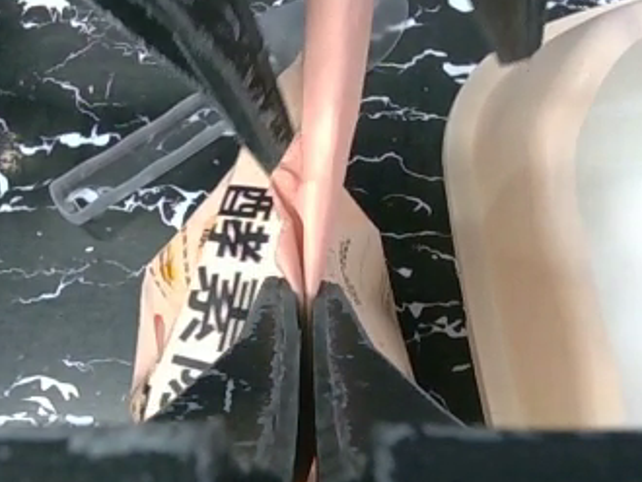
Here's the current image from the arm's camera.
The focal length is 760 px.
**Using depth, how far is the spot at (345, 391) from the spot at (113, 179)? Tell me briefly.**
About 36.3 cm.

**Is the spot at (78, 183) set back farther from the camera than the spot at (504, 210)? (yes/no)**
yes

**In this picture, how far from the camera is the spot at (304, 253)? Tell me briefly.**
13.8 cm, roughly.

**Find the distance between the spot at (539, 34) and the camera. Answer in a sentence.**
It's roughly 17.9 cm from the lens.

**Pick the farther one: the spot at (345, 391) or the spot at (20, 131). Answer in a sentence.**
The spot at (20, 131) is deeper.

